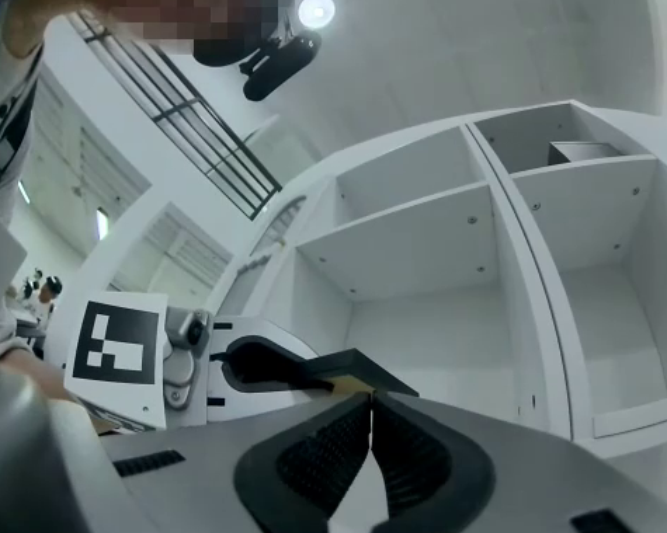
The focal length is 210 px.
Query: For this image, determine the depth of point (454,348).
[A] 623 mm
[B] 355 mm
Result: B
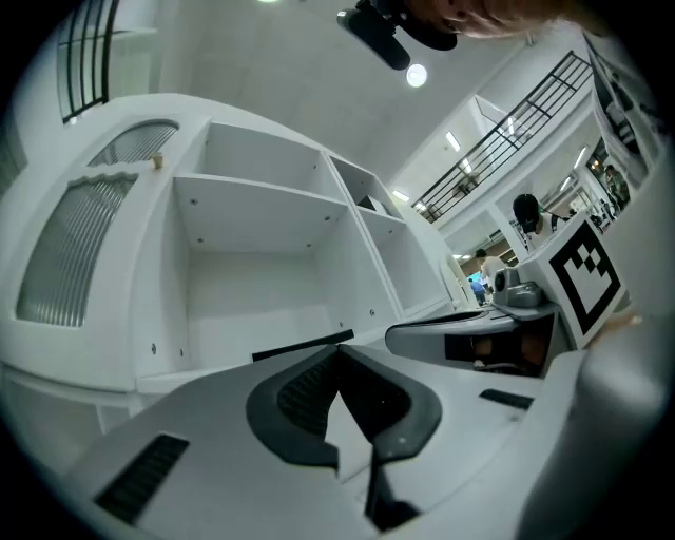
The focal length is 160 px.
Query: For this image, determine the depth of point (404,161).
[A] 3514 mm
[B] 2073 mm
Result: A
